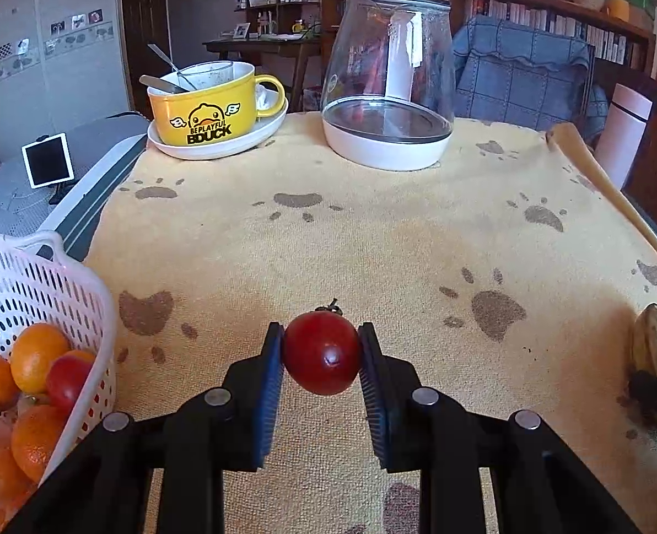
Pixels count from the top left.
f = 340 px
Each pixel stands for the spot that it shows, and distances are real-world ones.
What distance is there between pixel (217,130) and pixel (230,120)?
I get 1.8 centimeters.
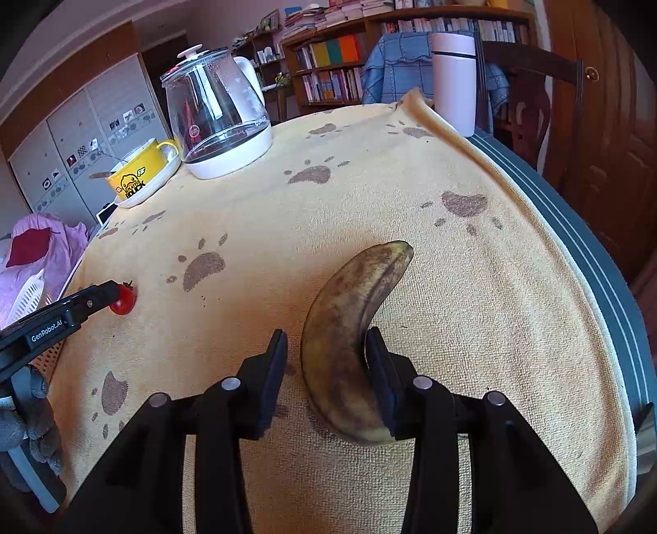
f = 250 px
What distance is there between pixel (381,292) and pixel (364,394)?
I get 5.2 centimeters.
